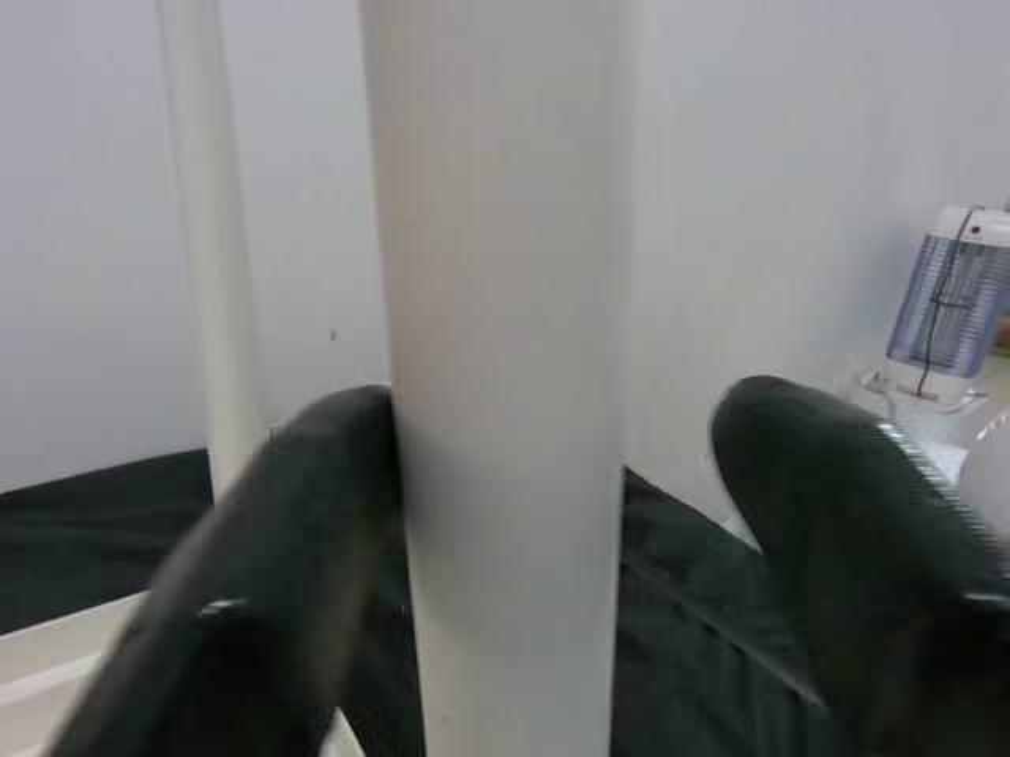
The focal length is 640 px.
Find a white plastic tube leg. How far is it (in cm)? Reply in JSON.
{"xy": [497, 316], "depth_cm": 7.6}
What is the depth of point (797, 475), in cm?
7.7
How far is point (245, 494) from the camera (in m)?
0.07
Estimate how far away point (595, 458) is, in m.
0.09
